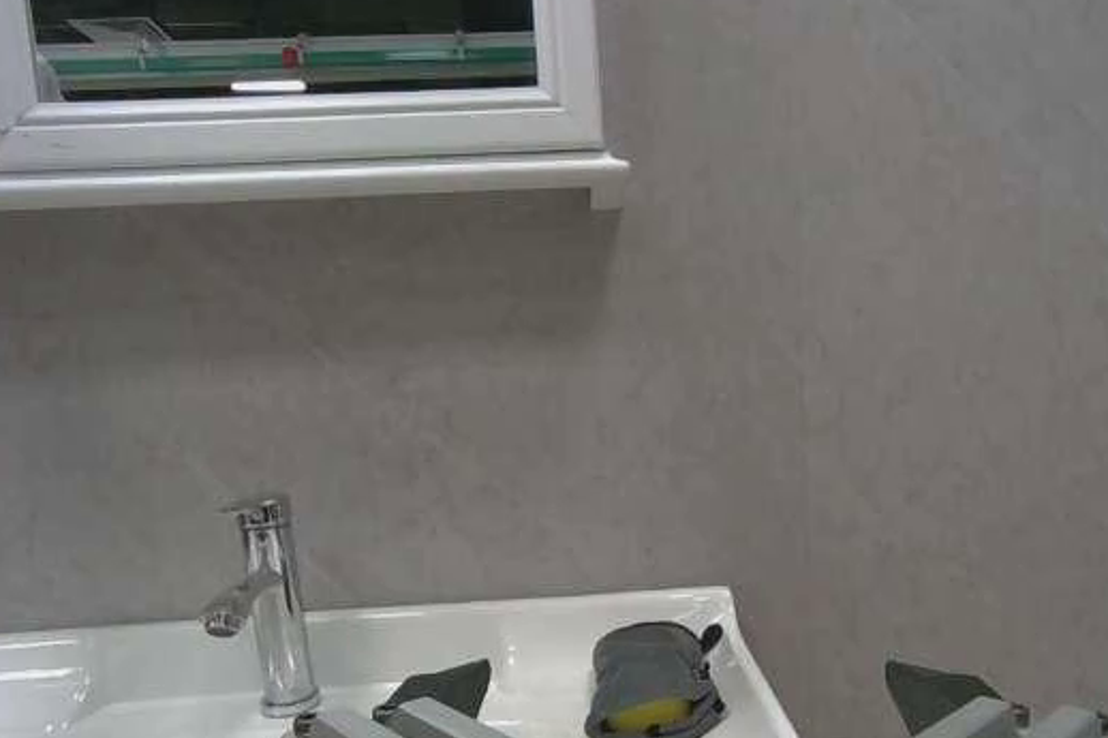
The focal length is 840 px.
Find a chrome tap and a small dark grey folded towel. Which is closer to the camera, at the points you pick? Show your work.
Chrome tap: pixel (272, 604), depth ≈ 70.4 cm
Small dark grey folded towel: pixel (653, 685), depth ≈ 63.0 cm
Depths: 63.0 < 70.4
Closer to the camera: small dark grey folded towel
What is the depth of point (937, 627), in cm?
85.2
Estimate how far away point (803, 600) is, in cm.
83.6
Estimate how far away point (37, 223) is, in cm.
74.1
